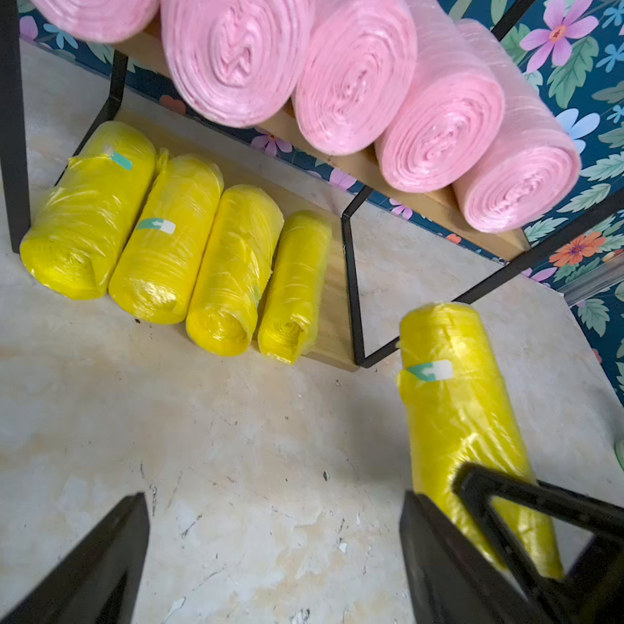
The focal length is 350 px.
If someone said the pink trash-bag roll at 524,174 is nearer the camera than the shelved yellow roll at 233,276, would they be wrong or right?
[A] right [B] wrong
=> [A]
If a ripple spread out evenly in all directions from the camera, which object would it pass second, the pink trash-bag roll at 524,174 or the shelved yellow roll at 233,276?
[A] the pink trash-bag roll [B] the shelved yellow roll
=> [B]
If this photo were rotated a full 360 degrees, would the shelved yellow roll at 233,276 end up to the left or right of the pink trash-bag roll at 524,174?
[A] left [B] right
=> [A]
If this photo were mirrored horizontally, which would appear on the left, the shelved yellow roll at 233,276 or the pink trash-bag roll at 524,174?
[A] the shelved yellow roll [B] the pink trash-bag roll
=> [B]
